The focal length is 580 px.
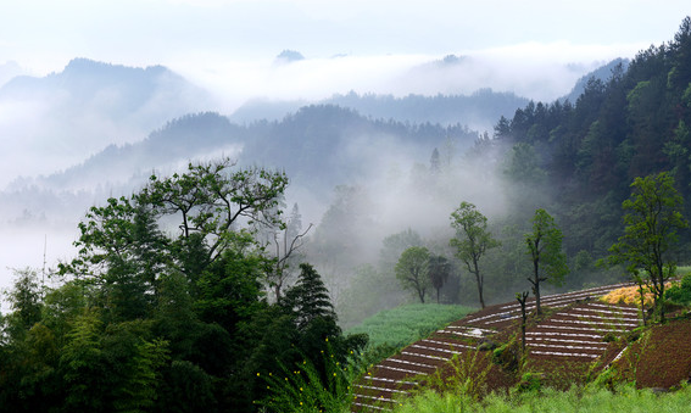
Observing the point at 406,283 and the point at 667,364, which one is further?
the point at 406,283

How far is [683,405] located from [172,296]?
12276mm

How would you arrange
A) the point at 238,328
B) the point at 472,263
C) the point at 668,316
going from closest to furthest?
the point at 238,328
the point at 668,316
the point at 472,263

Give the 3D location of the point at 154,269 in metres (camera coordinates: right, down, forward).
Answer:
(-7.06, 2.34, 21.33)

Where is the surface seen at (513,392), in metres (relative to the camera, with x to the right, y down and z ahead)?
(4.69, 5.20, 16.14)

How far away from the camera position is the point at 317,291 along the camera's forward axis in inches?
723

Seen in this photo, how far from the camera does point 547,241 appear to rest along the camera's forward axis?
29935mm

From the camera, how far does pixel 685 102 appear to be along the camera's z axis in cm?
6646

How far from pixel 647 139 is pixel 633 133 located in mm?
6116

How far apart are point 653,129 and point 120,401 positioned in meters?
69.3

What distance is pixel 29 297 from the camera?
15329 millimetres

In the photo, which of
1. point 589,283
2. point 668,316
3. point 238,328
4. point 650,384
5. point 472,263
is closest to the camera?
point 650,384

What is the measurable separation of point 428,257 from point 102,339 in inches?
1588

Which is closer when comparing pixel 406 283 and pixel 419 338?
pixel 419 338

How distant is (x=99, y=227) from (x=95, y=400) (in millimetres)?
13753

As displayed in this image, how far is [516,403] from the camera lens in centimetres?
1316

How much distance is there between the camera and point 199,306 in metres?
18.7

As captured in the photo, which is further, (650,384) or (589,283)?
(589,283)

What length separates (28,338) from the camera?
1300 cm

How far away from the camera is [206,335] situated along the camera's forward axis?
1643 cm

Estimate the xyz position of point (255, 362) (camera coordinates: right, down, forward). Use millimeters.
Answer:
(-2353, 4071, 15083)

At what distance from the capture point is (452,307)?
136ft

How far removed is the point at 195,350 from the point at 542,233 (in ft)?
63.0
